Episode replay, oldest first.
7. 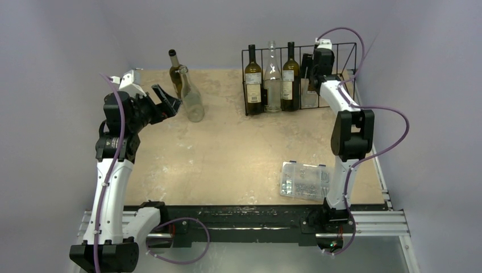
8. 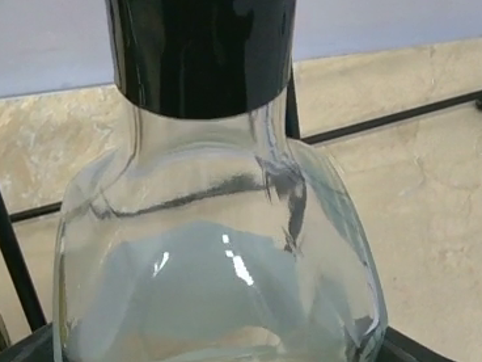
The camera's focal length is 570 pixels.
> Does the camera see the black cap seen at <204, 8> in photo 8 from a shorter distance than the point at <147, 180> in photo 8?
yes
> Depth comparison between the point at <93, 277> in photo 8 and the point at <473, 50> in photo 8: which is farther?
point at <473, 50> in photo 8
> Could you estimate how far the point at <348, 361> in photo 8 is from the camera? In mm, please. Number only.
119
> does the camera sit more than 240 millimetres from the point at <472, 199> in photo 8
yes
